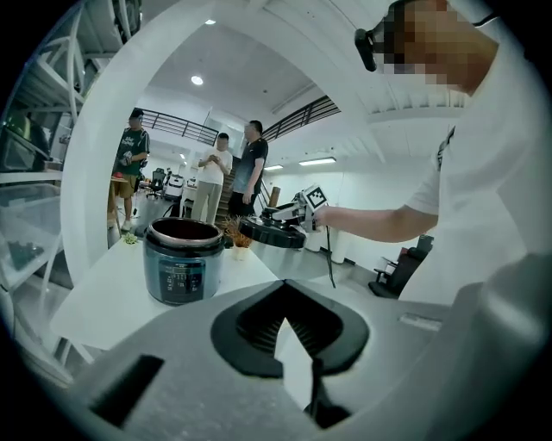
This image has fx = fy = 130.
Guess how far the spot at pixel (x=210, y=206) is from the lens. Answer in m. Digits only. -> 2.299
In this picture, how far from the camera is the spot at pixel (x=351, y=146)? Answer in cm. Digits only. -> 258.0
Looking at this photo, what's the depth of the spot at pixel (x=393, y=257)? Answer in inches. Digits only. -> 79.9
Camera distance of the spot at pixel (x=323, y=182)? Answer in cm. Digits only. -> 363.4
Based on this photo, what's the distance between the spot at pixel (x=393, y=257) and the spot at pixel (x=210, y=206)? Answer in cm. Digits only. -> 370.4
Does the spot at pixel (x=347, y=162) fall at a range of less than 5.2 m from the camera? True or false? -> true
